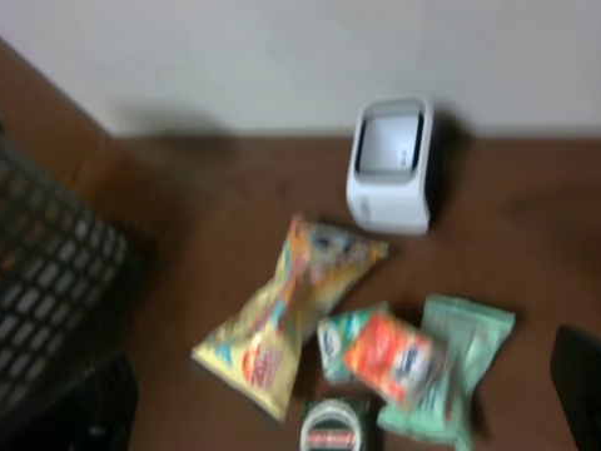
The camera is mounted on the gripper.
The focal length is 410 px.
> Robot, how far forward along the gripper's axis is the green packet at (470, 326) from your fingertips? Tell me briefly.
Close to 7.8 inches.
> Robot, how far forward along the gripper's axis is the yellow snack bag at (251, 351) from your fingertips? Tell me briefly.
Close to 8.4 inches.
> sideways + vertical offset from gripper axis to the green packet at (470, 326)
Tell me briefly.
Shift 4.4 inches right and 5.6 inches down.
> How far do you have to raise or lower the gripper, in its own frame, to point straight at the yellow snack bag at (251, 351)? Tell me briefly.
Move the gripper 7.3 inches down.
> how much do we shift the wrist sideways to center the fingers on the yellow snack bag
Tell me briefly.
2.9 inches left or so.
